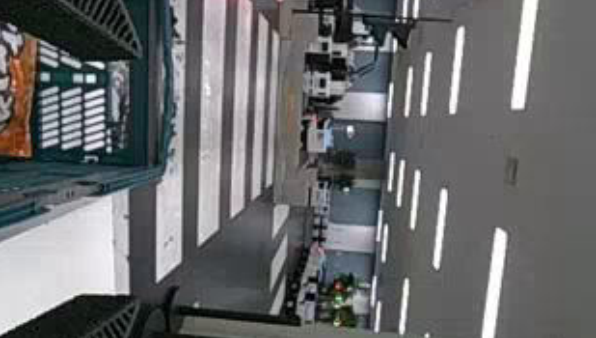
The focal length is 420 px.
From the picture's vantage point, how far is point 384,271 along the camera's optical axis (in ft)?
38.621

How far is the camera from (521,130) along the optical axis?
382.7 centimetres

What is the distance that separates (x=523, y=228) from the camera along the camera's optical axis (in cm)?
359.6

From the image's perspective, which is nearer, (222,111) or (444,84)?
(222,111)

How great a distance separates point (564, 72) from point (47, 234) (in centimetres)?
361.0

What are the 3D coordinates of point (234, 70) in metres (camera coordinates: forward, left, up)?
(3.977, 0.602, 0.931)

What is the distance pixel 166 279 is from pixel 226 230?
139.8 centimetres

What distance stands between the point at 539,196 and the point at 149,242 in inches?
117.93

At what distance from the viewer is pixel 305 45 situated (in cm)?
796.3

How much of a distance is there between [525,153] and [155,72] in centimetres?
391.6

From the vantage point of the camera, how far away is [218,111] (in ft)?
11.830

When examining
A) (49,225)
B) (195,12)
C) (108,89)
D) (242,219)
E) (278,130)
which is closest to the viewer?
(108,89)

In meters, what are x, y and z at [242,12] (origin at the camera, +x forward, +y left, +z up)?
(4.100, 0.545, 1.524)

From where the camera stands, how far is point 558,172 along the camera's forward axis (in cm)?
311.2

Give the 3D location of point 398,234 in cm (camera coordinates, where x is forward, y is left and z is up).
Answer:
(1003.8, -240.7, -158.1)

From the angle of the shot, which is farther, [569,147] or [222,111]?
[222,111]

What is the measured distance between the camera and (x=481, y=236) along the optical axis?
15.226ft

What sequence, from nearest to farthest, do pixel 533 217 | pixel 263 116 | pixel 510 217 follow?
pixel 533 217 < pixel 510 217 < pixel 263 116

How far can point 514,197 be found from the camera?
3858 mm

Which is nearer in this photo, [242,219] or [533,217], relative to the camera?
[533,217]

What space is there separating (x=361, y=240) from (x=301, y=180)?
22.635ft

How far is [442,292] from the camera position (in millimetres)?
5959

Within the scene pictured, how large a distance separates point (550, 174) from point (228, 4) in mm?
2986
